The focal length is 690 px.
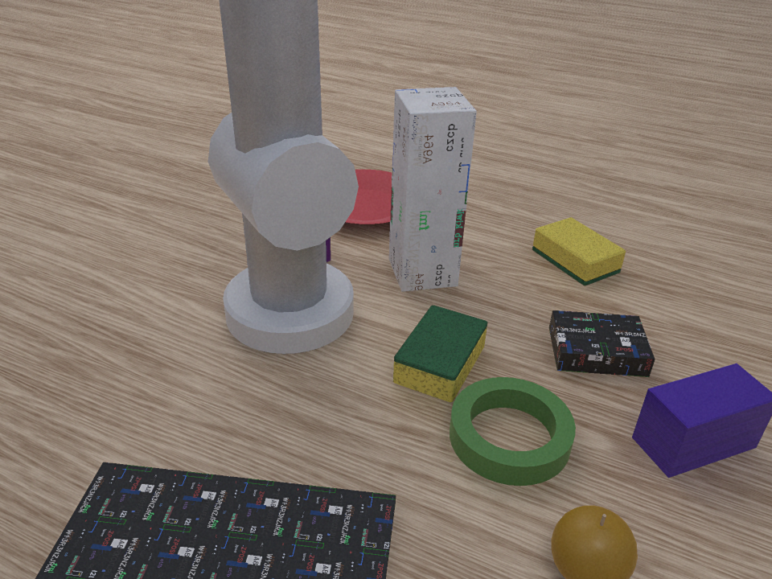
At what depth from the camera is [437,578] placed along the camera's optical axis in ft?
1.679

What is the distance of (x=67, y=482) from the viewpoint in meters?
0.574

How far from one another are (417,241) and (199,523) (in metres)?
0.382

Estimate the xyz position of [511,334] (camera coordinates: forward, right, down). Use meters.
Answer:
(0.752, 0.137, 0.049)

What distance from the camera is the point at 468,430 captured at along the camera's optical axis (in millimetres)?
602

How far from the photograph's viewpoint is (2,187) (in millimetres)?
999

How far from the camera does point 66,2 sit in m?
1.902

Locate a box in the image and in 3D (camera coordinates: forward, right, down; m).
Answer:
(429,186), at (0.739, 0.047, -0.111)

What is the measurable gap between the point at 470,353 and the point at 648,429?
0.174 meters

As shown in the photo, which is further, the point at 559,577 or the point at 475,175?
the point at 475,175

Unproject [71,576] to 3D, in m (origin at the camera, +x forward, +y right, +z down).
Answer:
(0.494, -0.225, 0.206)

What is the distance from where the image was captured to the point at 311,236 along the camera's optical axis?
65.5 cm

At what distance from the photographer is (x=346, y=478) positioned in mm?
585

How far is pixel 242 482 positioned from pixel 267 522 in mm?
45

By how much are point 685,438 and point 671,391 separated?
4.4 centimetres

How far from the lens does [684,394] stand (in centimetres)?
59.1

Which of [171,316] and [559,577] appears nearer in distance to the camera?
[559,577]

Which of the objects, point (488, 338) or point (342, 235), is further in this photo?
point (342, 235)

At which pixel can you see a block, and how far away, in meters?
(703,419), 0.567 meters
